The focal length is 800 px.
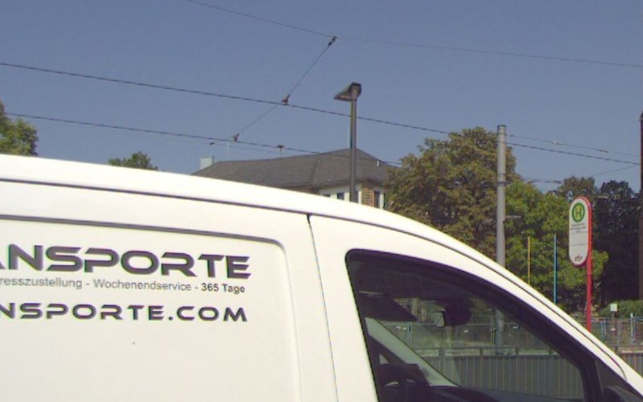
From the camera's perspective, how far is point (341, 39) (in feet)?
6.77

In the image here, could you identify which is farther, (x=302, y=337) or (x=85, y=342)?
(x=302, y=337)

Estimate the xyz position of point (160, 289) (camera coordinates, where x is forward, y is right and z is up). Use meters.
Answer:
(1.81, -0.35, -0.19)

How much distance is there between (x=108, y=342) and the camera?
5.48ft

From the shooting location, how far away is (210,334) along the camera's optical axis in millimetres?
1874

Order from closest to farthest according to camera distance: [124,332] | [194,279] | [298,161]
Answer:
[124,332] → [194,279] → [298,161]

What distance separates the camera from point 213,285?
6.03ft

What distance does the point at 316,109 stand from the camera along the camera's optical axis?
6.88ft

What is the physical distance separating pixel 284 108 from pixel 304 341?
1.89 ft

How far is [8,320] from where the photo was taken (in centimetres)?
164

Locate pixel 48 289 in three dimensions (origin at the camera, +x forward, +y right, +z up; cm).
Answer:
(169, -55, -18)

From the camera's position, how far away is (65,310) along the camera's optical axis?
1.66m

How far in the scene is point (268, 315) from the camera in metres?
1.94

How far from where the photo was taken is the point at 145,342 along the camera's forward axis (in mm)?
1796

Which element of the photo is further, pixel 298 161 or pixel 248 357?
pixel 298 161

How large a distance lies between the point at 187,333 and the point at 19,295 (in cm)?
35

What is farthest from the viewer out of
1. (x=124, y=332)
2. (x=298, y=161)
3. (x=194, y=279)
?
(x=298, y=161)

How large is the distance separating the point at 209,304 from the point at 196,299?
0.10 feet

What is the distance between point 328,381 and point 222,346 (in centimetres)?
140

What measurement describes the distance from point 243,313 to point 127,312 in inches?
10.0

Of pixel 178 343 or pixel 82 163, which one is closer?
pixel 178 343

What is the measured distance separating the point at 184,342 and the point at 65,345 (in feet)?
0.76

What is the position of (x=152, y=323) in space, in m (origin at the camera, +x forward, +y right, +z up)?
(1.75, -0.36, -0.25)
